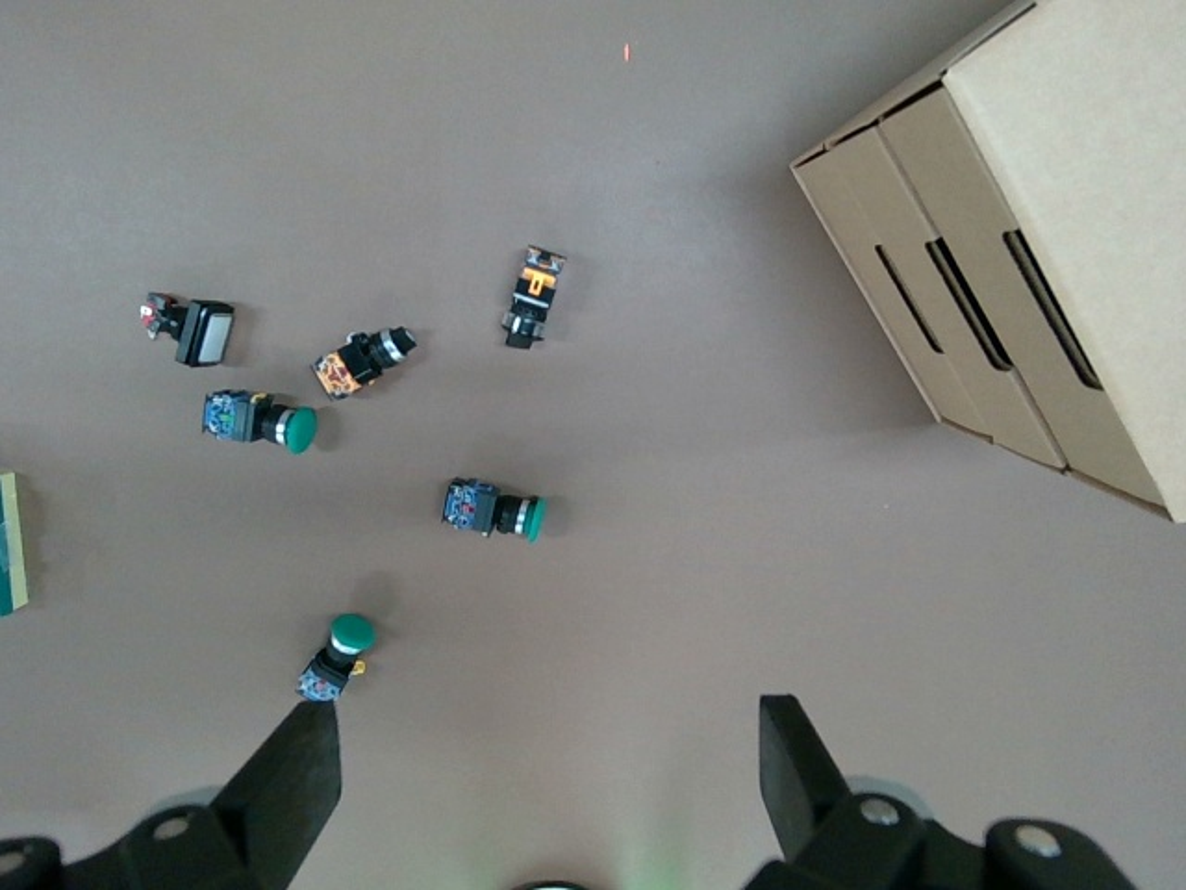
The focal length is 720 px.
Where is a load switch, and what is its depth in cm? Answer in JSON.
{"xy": [10, 542], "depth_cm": 59.7}
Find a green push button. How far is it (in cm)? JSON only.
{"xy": [340, 655], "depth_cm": 60.3}
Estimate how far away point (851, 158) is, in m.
0.434
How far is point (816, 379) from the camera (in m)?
0.581
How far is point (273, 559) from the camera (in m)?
0.614
